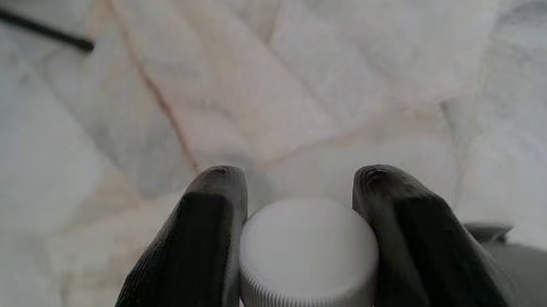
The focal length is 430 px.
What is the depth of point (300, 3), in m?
0.687
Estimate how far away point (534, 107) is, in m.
0.616
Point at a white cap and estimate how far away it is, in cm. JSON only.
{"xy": [308, 266], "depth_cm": 7.7}
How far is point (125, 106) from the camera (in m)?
0.713
